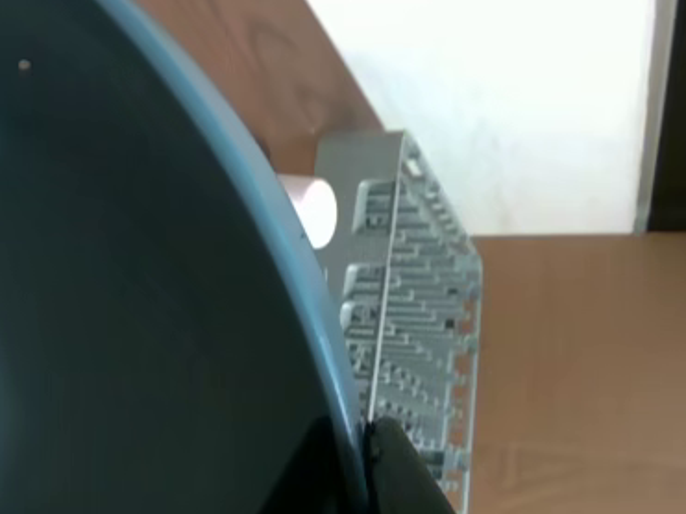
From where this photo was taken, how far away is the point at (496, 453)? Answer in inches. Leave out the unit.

43.3

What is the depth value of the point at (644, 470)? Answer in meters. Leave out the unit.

1.012

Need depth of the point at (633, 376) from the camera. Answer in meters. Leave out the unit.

1.064

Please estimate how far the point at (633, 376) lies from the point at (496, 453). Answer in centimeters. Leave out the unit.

28.0

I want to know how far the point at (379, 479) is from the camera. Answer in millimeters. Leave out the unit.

72

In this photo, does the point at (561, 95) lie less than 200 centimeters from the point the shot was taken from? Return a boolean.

true

